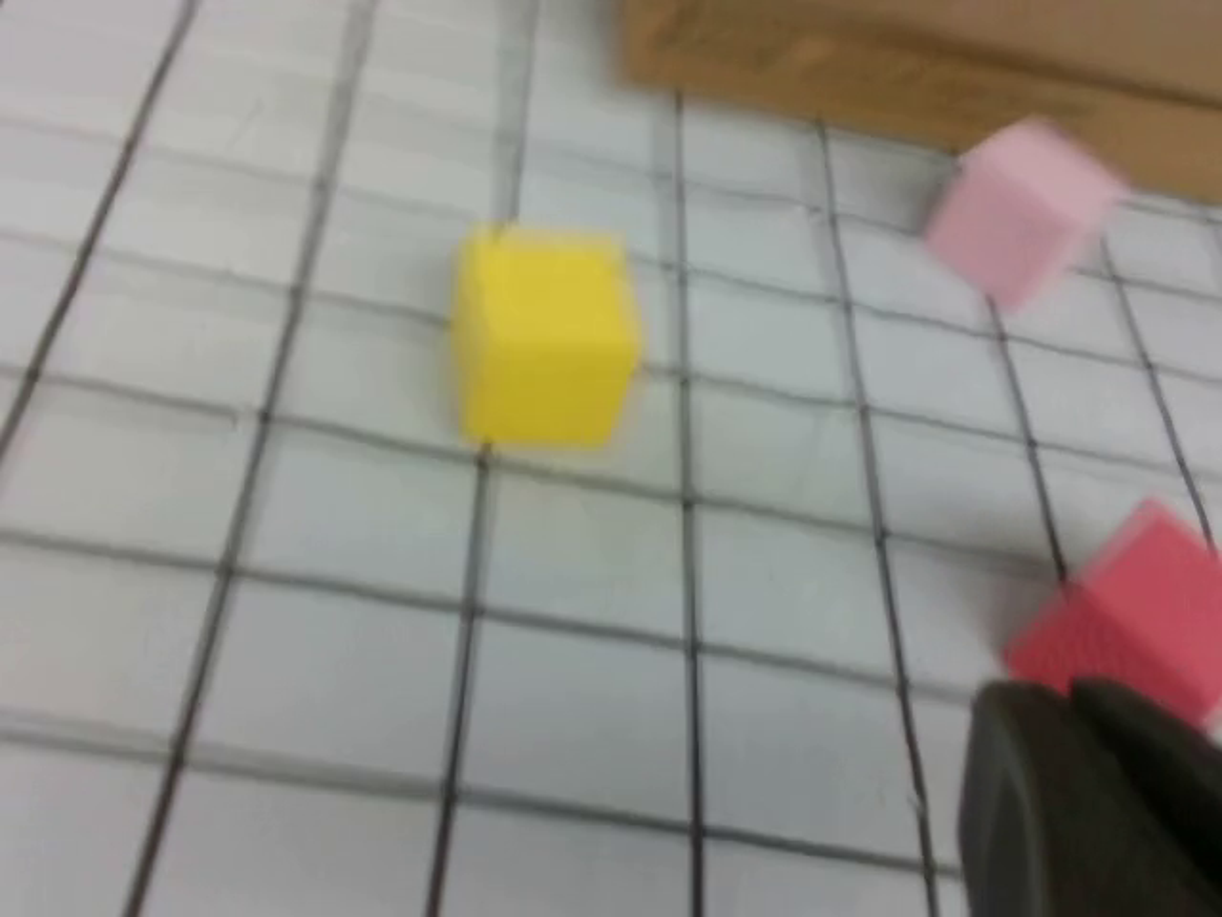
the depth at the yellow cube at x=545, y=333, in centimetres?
23.7 cm.
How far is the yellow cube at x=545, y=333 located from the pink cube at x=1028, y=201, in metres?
0.166 m.
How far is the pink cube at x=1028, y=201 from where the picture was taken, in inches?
12.9 in.
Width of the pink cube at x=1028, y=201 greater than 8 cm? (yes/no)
No.
